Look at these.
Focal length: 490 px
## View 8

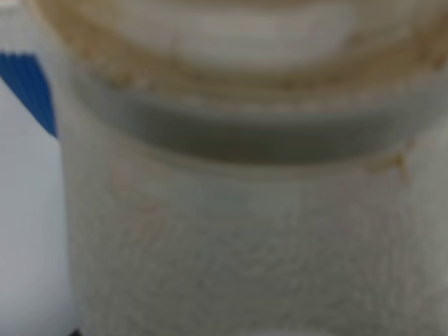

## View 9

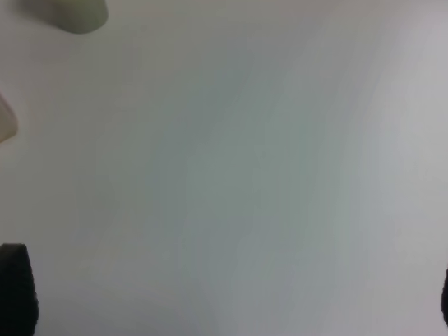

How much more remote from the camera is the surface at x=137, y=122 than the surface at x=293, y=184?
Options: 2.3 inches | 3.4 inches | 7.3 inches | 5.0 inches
2.3 inches
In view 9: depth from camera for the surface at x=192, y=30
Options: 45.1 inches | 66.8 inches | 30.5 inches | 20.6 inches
20.6 inches
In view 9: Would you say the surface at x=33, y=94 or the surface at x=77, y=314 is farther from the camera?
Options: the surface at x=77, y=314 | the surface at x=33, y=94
the surface at x=33, y=94
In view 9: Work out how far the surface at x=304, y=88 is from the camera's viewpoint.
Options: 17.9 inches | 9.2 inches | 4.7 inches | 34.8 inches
17.9 inches
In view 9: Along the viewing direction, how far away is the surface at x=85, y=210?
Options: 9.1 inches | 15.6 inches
15.6 inches
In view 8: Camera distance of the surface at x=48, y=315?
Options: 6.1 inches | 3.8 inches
6.1 inches
